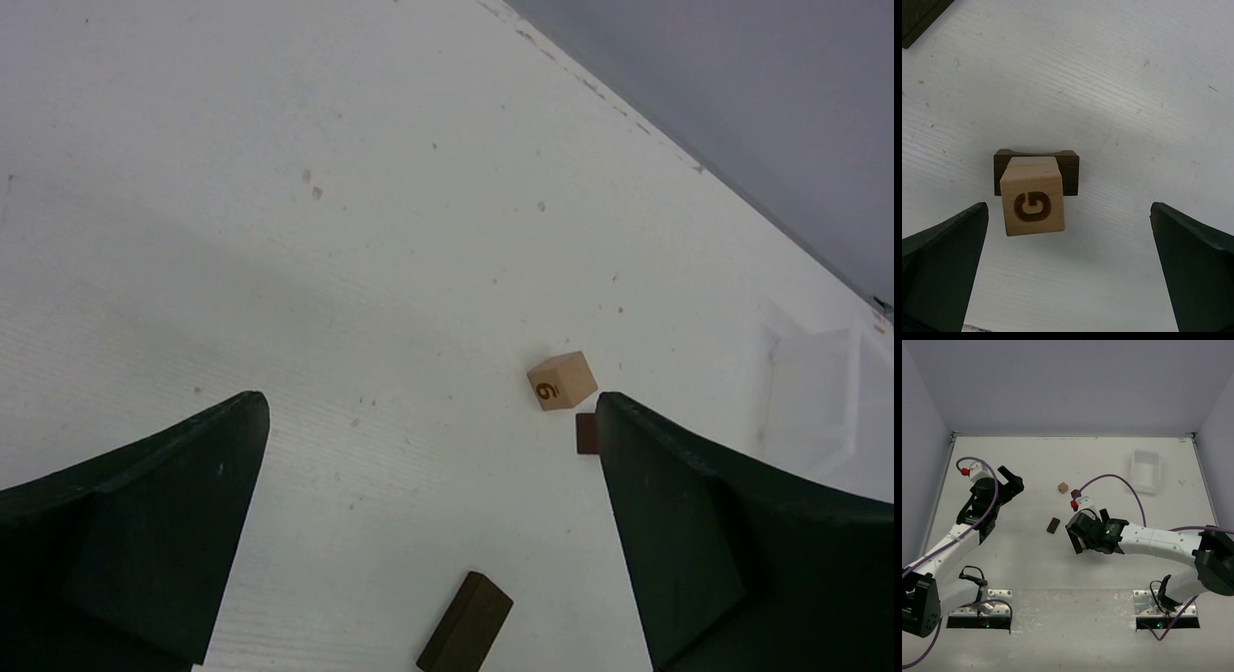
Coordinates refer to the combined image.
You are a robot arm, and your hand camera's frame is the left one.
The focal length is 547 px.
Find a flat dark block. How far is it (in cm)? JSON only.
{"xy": [465, 623], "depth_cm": 30.8}
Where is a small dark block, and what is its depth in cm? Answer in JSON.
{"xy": [585, 432], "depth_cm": 40.0}
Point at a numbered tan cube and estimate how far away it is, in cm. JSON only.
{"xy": [563, 380], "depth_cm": 36.3}
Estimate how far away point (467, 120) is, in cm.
39.9
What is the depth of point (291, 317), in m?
0.30
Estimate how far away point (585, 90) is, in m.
0.48
